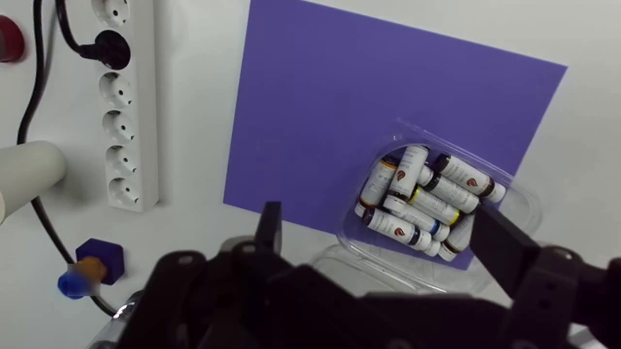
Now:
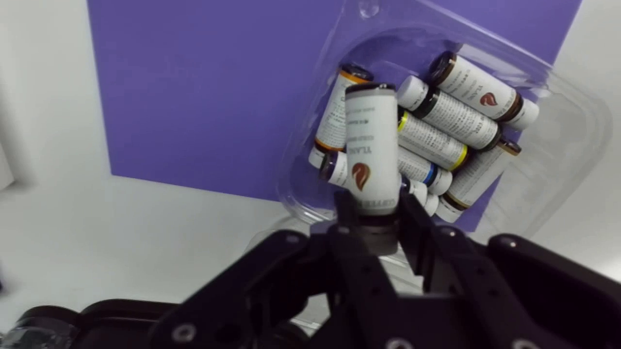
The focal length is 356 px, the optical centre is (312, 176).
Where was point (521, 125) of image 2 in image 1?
[493, 199]
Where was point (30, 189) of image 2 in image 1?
[166, 207]
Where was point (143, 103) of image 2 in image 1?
[253, 162]
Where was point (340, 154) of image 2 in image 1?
[376, 210]
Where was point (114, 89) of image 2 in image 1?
[237, 153]
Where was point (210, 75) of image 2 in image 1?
[298, 150]
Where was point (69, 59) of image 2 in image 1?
[214, 133]
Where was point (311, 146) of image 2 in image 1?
[357, 203]
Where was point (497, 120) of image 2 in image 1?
[478, 195]
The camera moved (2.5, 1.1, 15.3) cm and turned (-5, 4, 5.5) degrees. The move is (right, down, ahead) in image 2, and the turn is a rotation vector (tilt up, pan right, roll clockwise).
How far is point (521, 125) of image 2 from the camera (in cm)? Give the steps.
In image 1: (493, 199)
Lens distortion: small
With the camera's turn undone = (493, 199) rotated by (5, -4, -5.5) degrees = (463, 152)
Disparity in x = 463 - 521 = -58 px
Pixels from centre = 463 - 312 = 151 px
Depth = (focal length * move right - pixels from centre * move ahead) / disparity = (356 * 2.5 - 151 * 15.3) / (-58) = (890 - 2310.3) / (-58) = -1420.3 / (-58) = 24.5 cm
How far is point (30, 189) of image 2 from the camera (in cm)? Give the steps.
In image 1: (166, 207)
Lens distortion: small
With the camera's turn undone = (166, 207) rotated by (5, -4, -5.5) degrees = (139, 192)
Disparity in x = 139 - 30 = 109 px
Pixels from centre = 139 - 312 = -173 px
Depth = (focal length * move right - pixels from centre * move ahead) / disparity = (356 * 2.5 - (-173) * 15.3) / 109 = (890 - (-2646.9)) / 109 = 3536.9 / 109 = 32.4 cm
